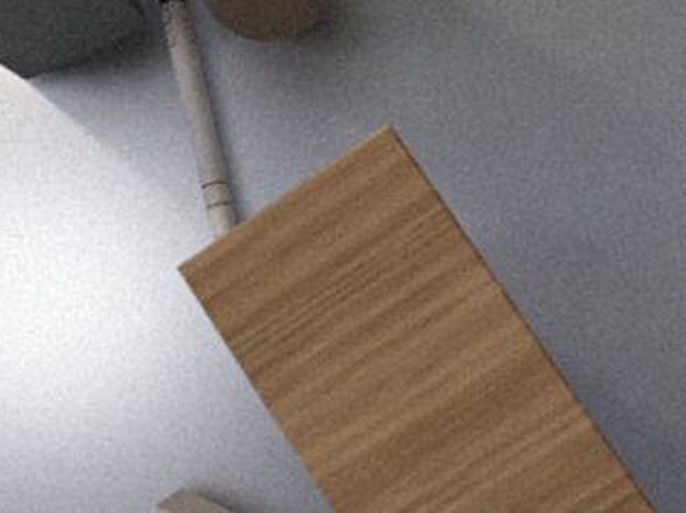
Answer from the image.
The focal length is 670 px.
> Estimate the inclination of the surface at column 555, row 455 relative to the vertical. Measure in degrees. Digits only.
90
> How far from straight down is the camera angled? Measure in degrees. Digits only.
9
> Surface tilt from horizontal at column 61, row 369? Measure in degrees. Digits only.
0
